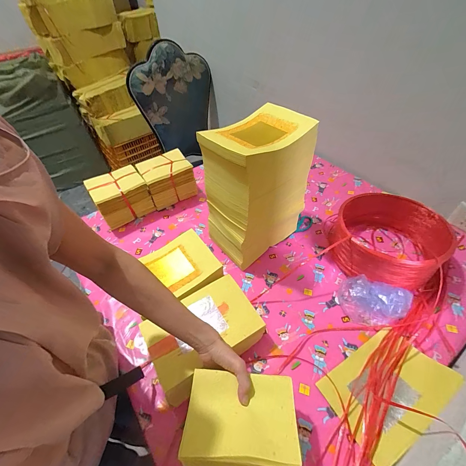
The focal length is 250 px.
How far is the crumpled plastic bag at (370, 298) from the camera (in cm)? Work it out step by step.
Edges: (337, 290), (407, 313)
Actual span ≈ 17.6 cm
Span in pixels = √((407 - 337)² + (313 - 290)²) = 74 px
Depth = focal length × actual span / span in pixels = 250 × 17.6 / 74 = 59.5 cm
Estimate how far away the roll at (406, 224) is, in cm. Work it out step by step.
Edges: (331, 225), (452, 255)
Actual span ≈ 34.1 cm
Span in pixels = √((452 - 331)² + (255 - 225)²) = 125 px
Depth = focal length × actual span / span in pixels = 250 × 34.1 / 125 = 68.2 cm
